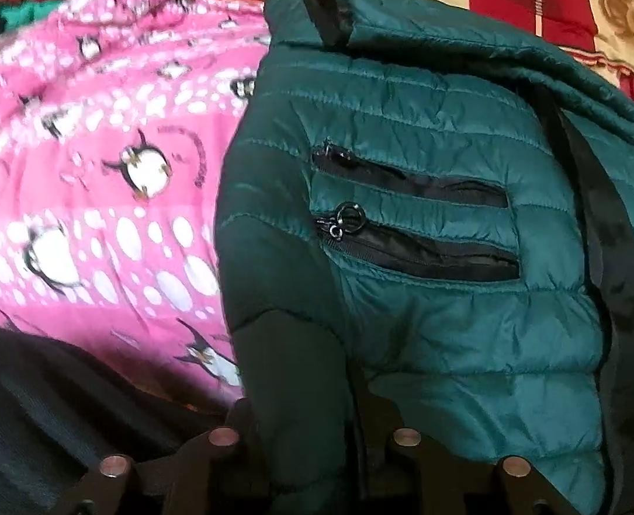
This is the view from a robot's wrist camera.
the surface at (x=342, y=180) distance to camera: 17.5 cm
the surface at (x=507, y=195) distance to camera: 17.8 cm
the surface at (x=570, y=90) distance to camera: 24.4 cm
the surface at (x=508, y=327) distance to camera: 15.2 cm
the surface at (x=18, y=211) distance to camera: 19.6 cm
